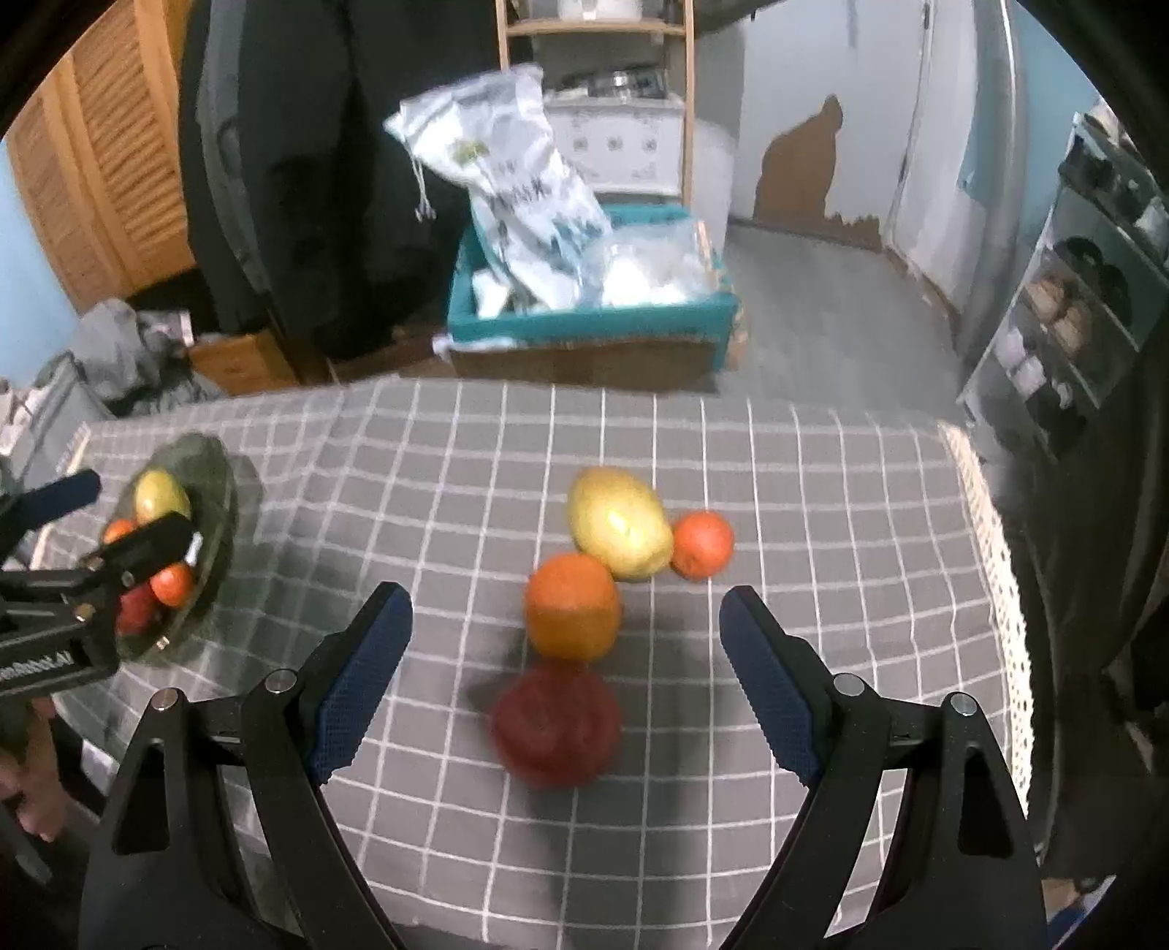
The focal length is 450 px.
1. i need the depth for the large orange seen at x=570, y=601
About 0.230 metres.
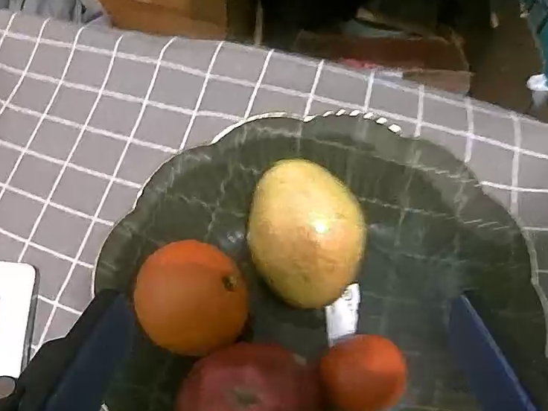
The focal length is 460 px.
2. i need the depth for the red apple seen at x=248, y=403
About 0.180 metres.
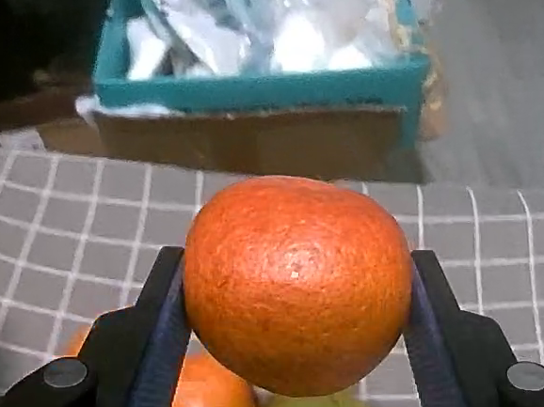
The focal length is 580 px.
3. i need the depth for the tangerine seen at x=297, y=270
About 0.097 metres.
